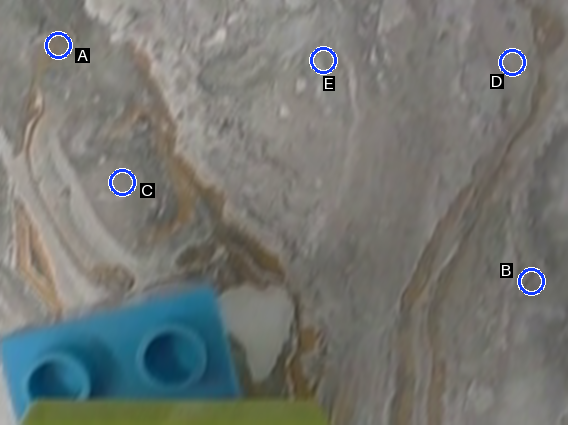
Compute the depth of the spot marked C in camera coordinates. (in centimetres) Somewhere near 19.2 cm.
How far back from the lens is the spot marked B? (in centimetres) 20.1 cm or so.
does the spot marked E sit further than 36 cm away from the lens No.
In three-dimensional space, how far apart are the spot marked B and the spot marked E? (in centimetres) Around 6.8 cm.
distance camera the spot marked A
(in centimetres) Roughly 19.2 cm.
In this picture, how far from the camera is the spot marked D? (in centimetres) It's roughly 20.2 cm from the lens.
